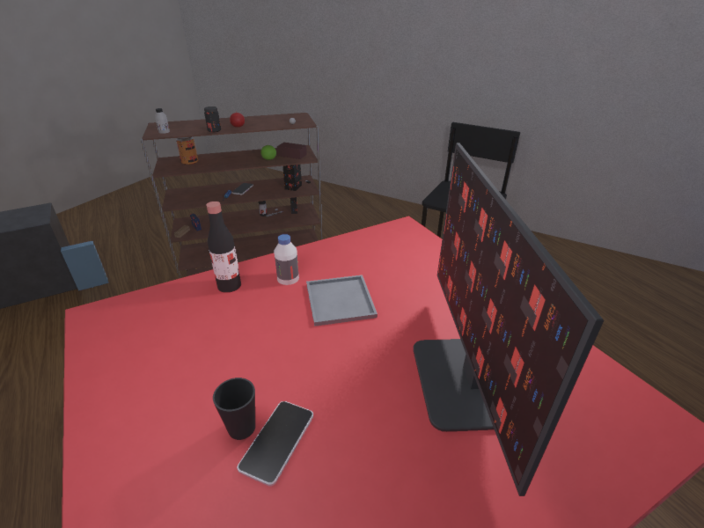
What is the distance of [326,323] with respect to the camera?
3.149 ft

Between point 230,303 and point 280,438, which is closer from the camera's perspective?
point 280,438

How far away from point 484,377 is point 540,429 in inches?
7.44

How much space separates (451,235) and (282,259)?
0.42m

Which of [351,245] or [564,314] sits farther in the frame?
[351,245]

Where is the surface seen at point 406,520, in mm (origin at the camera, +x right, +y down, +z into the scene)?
(79, 375, 614)

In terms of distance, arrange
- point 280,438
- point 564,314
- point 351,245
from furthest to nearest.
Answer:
point 351,245 → point 280,438 → point 564,314

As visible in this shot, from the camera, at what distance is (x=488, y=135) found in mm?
2579

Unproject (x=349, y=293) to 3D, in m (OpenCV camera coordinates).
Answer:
(-0.006, 0.074, 1.054)

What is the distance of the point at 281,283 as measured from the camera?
1090 millimetres

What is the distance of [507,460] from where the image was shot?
0.61m

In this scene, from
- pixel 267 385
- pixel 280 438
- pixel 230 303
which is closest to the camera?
pixel 280 438

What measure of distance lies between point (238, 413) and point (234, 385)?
0.204 ft

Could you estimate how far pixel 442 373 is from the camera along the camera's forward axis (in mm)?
831

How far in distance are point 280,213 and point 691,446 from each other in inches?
88.49

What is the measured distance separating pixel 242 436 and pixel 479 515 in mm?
394

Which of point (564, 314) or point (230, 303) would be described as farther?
point (230, 303)

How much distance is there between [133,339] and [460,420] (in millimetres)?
704

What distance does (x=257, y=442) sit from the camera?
0.71 m

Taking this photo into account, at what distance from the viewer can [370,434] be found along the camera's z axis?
2.398 ft

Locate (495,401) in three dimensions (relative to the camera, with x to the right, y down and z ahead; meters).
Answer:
(0.222, 0.212, 0.648)

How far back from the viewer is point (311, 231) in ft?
9.25

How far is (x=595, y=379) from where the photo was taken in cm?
83.3
